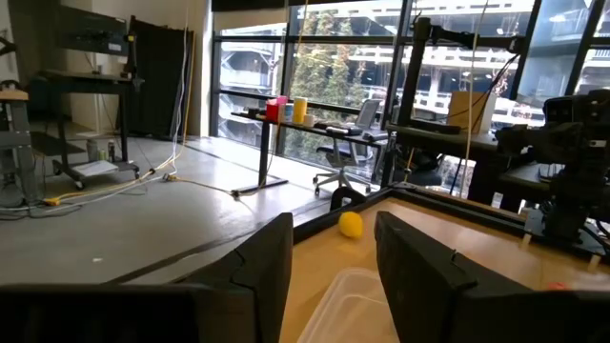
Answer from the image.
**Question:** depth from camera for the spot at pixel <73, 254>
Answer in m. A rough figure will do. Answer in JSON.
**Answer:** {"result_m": 1.80}

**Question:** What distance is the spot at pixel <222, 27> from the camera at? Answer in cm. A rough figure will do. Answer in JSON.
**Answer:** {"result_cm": 455}

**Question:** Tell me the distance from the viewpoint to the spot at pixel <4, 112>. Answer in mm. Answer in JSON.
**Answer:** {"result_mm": 2205}

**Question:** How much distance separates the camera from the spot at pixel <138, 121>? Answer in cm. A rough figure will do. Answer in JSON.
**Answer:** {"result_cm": 449}

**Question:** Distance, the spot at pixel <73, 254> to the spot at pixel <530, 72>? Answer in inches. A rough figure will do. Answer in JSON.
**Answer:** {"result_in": 92}

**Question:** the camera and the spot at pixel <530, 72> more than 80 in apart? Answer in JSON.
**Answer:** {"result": false}

